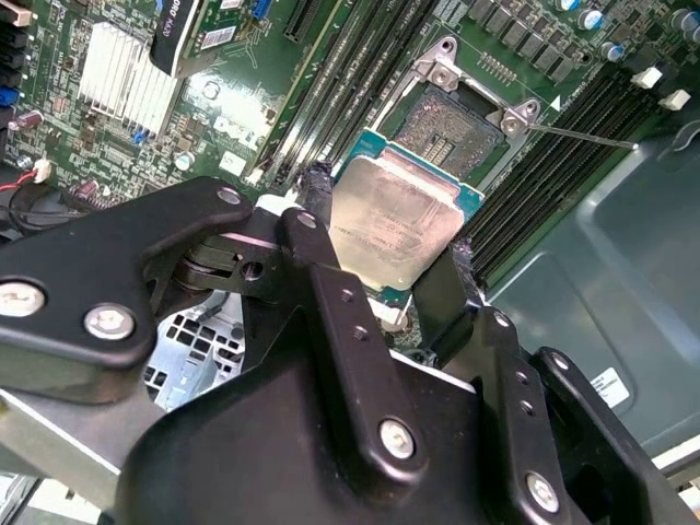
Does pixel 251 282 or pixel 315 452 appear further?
pixel 251 282

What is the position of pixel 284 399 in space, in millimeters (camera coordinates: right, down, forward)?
(-10, 21, 66)

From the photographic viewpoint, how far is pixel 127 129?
244 millimetres

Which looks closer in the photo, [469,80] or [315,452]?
[315,452]

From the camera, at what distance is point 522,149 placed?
24.0 centimetres

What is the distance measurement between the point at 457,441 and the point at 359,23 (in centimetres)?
19.6

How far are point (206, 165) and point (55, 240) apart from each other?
19.8 centimetres

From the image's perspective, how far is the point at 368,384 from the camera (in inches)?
2.65

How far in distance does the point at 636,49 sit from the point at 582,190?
0.247 ft

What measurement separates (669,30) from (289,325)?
0.777 ft

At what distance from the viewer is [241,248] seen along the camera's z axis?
100 mm

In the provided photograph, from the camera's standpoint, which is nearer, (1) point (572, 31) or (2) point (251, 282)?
(2) point (251, 282)

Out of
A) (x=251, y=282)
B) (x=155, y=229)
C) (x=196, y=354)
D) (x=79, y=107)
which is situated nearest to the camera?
(x=155, y=229)

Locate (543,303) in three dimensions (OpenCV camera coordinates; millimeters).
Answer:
(112, 25, 248)

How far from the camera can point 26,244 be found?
0.064m

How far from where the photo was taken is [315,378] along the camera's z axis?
7.3 cm

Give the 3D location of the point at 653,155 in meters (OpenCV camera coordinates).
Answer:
(0.163, -0.056, 0.230)

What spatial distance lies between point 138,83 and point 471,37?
0.170 metres

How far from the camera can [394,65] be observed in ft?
0.712

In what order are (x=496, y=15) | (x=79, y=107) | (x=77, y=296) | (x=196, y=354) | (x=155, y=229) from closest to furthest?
(x=77, y=296) → (x=155, y=229) → (x=496, y=15) → (x=79, y=107) → (x=196, y=354)

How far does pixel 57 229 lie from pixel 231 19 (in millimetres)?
141

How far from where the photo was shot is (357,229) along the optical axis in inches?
5.70

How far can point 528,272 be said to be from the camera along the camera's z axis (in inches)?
10.66
